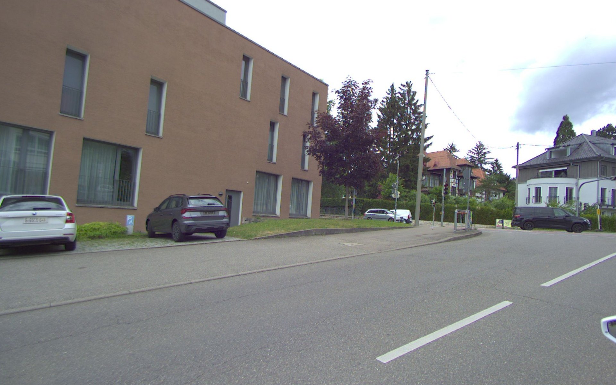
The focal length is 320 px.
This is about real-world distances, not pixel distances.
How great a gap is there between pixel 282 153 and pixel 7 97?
43.2 ft

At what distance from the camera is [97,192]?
529 inches

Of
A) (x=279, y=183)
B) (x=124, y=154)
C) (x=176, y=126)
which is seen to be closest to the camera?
(x=176, y=126)

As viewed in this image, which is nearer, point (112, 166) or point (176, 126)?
point (112, 166)

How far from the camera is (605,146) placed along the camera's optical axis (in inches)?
1821

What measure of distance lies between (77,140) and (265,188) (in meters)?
10.3

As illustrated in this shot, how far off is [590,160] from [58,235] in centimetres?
5861

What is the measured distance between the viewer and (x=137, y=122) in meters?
14.1

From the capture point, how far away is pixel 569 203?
43.6 meters

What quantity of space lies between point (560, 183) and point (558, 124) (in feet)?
136

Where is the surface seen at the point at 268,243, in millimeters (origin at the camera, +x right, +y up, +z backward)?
(-1323, -1458, -9963)

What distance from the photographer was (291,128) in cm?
2143

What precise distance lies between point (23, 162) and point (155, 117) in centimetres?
522

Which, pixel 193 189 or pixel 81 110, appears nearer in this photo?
pixel 81 110

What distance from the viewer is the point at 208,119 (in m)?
16.7

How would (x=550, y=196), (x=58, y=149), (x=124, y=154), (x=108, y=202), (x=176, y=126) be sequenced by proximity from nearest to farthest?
(x=58, y=149)
(x=108, y=202)
(x=176, y=126)
(x=124, y=154)
(x=550, y=196)

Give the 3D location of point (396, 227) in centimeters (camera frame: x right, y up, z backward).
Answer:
(422, -153, -1541)

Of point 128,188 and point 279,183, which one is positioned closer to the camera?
point 128,188

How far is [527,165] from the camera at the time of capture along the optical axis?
2083 inches

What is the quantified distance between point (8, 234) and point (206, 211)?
4.82m

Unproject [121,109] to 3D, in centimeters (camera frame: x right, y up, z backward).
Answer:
(-810, 352, -1357)

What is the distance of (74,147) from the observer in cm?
1235

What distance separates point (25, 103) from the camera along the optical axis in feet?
36.9
